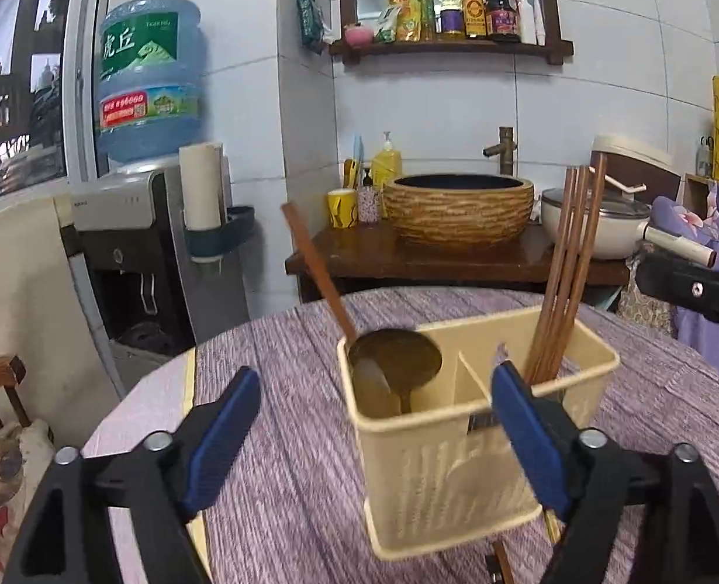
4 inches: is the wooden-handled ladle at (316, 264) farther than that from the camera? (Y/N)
Y
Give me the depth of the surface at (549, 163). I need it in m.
The depth is 0.973 meters.
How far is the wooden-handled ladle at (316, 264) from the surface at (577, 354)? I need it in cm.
About 16.0 centimeters apart.
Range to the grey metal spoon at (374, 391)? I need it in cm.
Looks like 17.0 centimeters.
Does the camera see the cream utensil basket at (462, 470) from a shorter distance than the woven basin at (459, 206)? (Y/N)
Y
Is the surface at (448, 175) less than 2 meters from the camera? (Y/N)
Y
